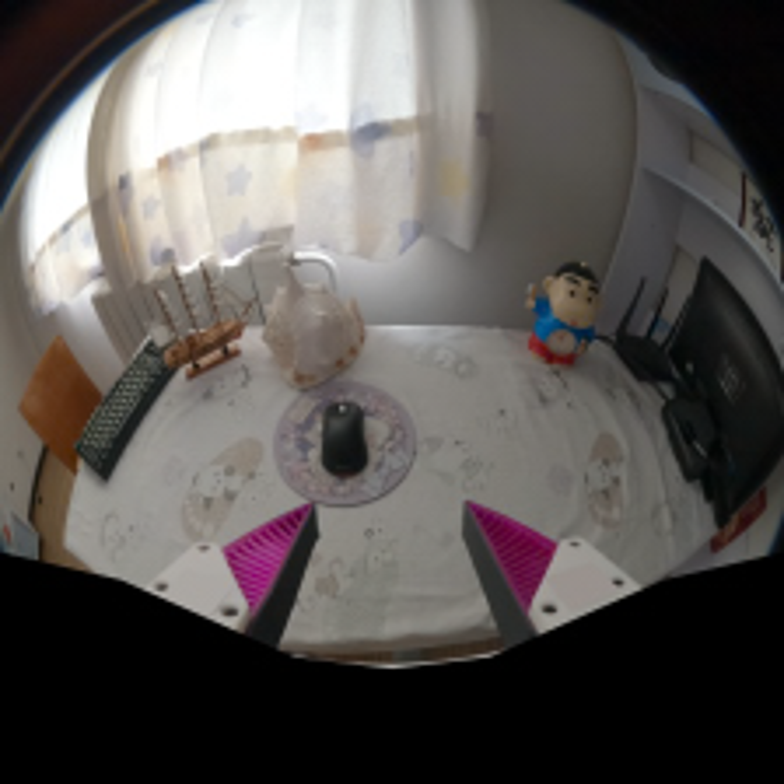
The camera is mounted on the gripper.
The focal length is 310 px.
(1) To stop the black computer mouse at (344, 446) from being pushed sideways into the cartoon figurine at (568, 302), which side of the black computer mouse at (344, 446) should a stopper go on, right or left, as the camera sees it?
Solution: Right.
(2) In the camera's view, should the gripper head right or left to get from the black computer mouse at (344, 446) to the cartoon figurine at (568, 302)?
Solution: Right.
